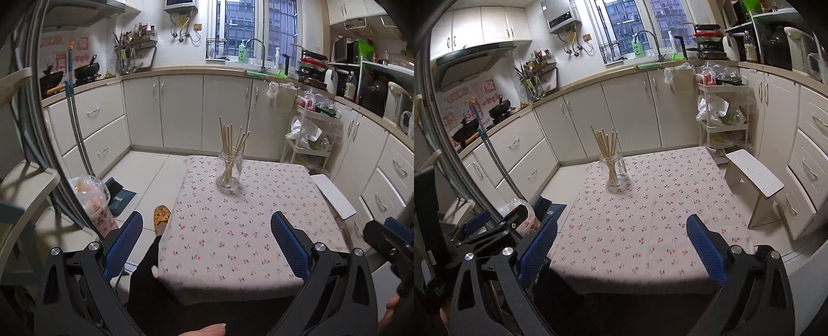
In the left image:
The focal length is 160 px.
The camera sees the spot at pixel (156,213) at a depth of 89.8 cm.
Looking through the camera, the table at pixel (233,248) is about 34.5 cm away.
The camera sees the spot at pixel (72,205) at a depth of 36.5 cm.
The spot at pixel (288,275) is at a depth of 26.9 cm.
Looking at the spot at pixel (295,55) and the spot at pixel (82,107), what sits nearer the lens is the spot at pixel (82,107).
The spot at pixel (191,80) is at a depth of 111.7 cm.
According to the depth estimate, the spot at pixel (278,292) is 25.9 cm from the camera.
